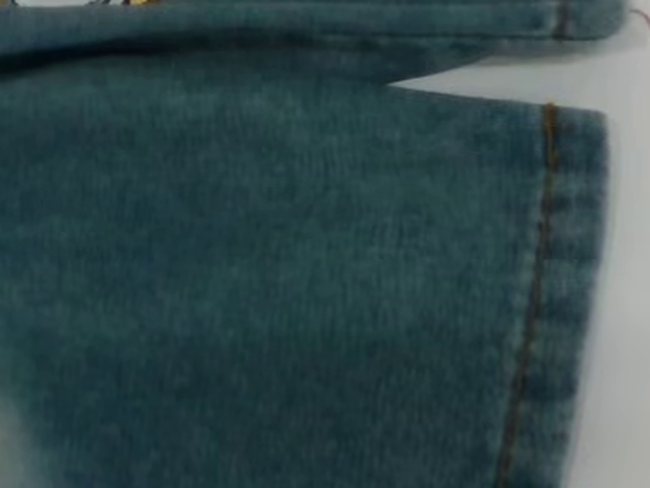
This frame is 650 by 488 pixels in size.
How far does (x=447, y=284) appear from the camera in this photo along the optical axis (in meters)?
0.26

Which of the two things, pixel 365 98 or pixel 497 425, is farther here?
pixel 365 98

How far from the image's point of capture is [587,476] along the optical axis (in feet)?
0.78

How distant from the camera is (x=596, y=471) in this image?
23.8 centimetres

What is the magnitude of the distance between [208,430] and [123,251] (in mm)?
59

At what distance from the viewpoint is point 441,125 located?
278 mm

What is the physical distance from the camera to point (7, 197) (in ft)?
0.99

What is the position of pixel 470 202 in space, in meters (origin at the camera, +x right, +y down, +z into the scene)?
(0.037, -0.011, 0.269)

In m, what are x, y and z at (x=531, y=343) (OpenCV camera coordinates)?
(0.050, 0.024, 0.251)

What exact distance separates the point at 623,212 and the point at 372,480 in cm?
9.0

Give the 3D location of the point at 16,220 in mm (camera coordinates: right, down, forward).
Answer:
(-90, -7, 299)

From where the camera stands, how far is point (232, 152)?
0.29m

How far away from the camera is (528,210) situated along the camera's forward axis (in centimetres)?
26.4

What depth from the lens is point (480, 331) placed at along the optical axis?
0.26m

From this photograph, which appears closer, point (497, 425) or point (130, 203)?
point (497, 425)

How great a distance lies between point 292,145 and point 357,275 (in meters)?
0.04

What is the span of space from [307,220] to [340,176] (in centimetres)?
1.5

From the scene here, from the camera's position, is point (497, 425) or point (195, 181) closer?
point (497, 425)

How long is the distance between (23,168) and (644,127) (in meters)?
0.17

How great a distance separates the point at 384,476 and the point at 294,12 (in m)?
0.14

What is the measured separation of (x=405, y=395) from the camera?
25.3 centimetres
